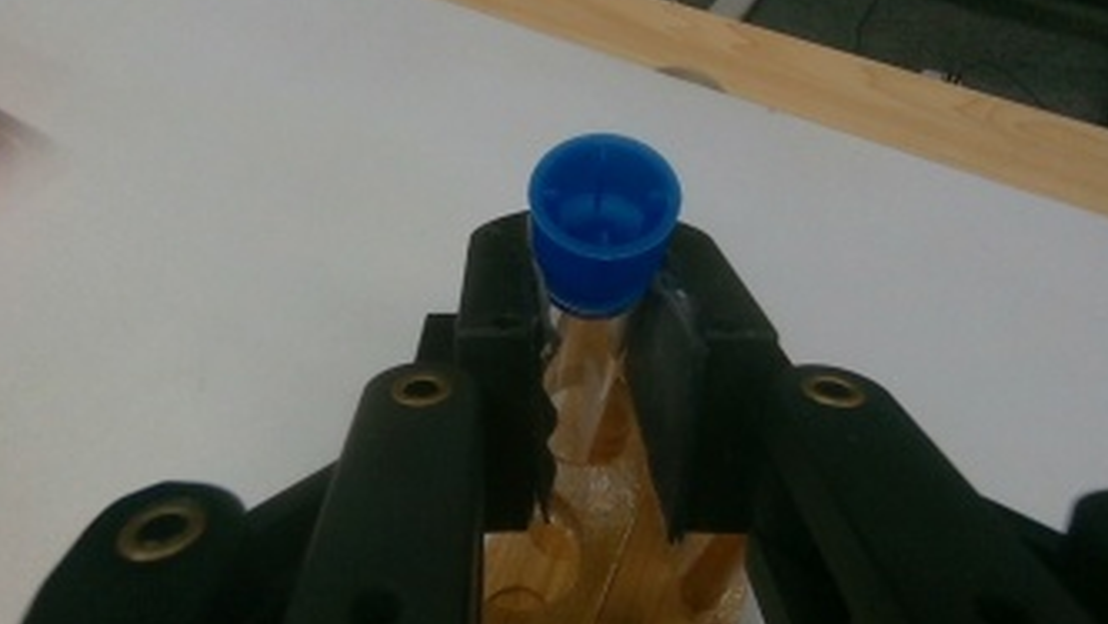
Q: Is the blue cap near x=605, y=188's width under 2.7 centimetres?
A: yes
